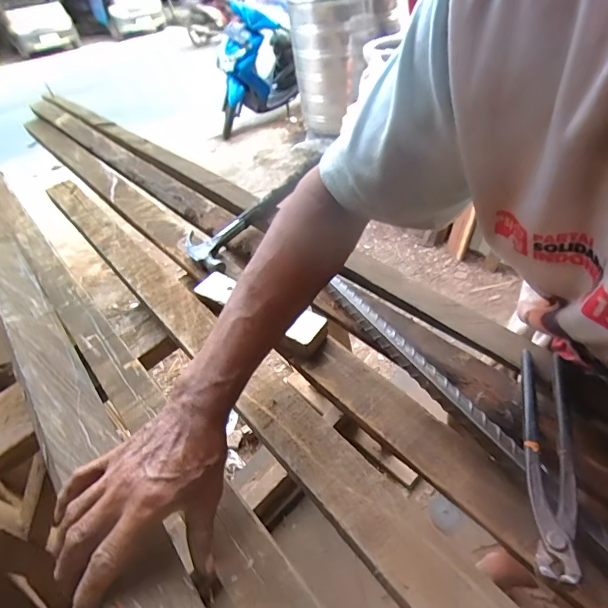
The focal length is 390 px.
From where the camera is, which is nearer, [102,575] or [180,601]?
[102,575]

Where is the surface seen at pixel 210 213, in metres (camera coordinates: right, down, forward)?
(-0.180, -0.175, 0.751)

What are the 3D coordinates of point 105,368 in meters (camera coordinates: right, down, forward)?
(-0.260, 0.085, 0.509)

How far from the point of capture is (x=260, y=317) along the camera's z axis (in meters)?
0.362

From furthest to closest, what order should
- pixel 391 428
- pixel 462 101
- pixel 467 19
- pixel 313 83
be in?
1. pixel 313 83
2. pixel 391 428
3. pixel 462 101
4. pixel 467 19

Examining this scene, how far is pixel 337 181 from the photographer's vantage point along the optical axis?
0.340 metres

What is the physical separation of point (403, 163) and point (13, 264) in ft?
2.133

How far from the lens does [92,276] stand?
7.010ft

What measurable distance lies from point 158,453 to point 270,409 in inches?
5.13

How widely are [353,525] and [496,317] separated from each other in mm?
1481

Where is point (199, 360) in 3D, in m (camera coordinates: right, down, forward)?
(-0.098, 0.053, 0.364)

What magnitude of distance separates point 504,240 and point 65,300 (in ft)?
1.992

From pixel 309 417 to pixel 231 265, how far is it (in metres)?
0.308

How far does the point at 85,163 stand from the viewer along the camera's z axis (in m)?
0.968

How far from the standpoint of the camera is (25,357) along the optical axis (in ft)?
1.513

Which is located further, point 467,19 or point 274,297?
point 274,297

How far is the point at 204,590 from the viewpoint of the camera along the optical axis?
33.2 centimetres

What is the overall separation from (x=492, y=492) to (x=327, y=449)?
0.503ft

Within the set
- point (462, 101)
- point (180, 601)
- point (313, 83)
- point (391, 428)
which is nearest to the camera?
point (462, 101)

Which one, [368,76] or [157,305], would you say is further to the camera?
[368,76]

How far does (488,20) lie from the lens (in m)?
0.204

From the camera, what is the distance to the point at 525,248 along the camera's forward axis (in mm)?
298

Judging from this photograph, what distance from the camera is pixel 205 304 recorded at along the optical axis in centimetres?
54.2
